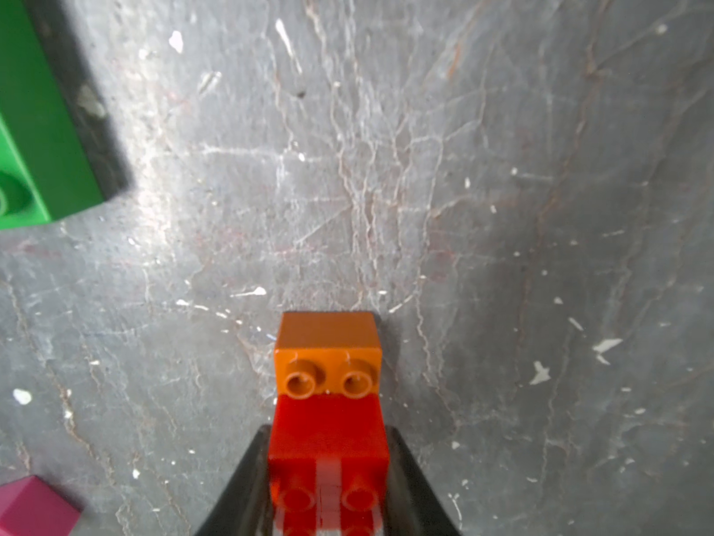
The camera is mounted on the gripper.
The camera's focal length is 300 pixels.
Check the distance from my fingertips to the orange brick located at (326,347).
1) 1.2 inches 2) 0.6 inches 3) 0.3 inches
Answer:
1)
In this image, is the long green brick located at (5,168) less than 8 inches from the tips of the fingers?
1) Yes 2) No
Answer:
1)
The gripper must shift which way to line up with the pink brick located at (20,508), left or right?
1) left 2) right
Answer:
1)
Vertical offset of the pink brick located at (20,508) w.r.t. gripper axis, tool frame.
1) 2.2 inches up 2) 2.2 inches down
Answer:
2)
